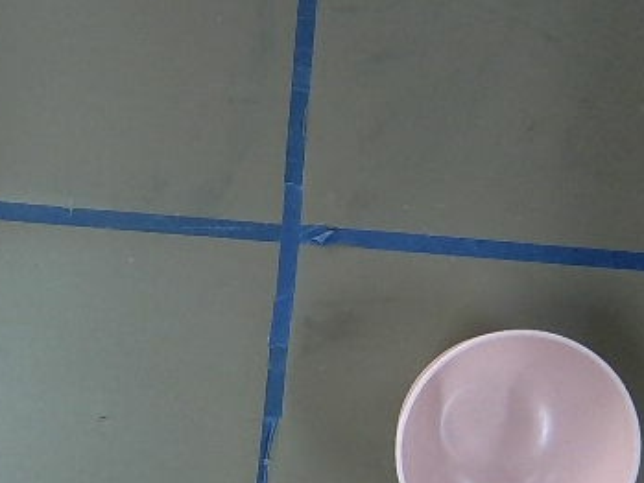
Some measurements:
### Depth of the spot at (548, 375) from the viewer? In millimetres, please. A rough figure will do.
456

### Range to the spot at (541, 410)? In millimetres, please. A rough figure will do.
467

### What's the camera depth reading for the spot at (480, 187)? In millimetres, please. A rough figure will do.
466

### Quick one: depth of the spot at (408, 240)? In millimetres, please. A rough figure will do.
463

